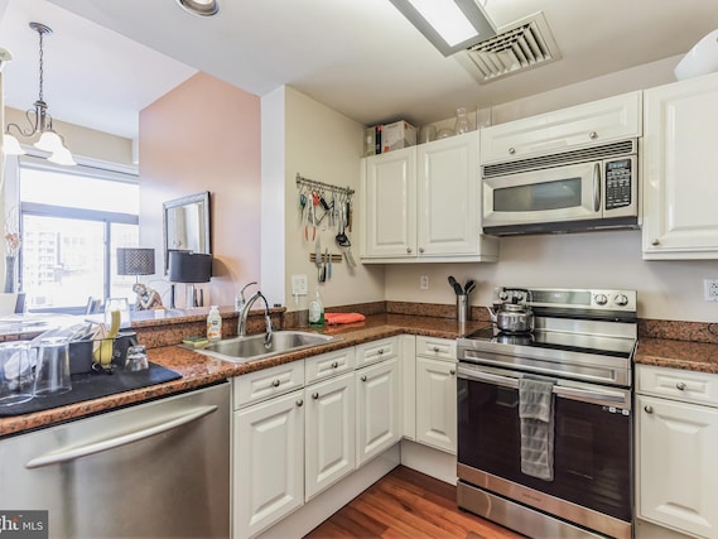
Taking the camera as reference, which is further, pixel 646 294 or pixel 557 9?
pixel 646 294

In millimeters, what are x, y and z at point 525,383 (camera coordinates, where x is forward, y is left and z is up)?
(1691, -772, -526)

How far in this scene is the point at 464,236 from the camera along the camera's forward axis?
7.57 feet

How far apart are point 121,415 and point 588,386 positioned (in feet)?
5.75

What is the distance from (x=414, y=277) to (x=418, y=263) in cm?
18

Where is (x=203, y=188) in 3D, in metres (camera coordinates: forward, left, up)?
(3.16, 1.32, 0.69)

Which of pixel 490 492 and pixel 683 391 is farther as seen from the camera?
pixel 490 492

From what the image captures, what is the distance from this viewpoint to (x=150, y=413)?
45.3 inches

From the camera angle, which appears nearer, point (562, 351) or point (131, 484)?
point (131, 484)

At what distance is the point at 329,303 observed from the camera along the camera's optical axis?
8.39ft

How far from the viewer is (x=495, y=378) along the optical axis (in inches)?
70.8

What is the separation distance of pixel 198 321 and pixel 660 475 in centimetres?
218

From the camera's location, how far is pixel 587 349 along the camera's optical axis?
167cm

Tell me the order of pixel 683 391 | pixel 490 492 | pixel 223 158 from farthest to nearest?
pixel 223 158, pixel 490 492, pixel 683 391

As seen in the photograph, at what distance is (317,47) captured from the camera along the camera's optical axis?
185 centimetres

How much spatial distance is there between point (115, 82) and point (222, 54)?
1.90m

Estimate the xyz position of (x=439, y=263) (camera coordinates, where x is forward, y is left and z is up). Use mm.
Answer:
(2698, -595, 45)

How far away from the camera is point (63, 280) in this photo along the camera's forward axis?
415cm

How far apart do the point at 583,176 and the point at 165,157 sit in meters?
3.51

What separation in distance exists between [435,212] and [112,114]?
3522 millimetres

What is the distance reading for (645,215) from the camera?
68.7 inches

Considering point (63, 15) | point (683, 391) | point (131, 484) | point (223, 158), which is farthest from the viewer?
point (223, 158)

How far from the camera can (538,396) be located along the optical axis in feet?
5.43
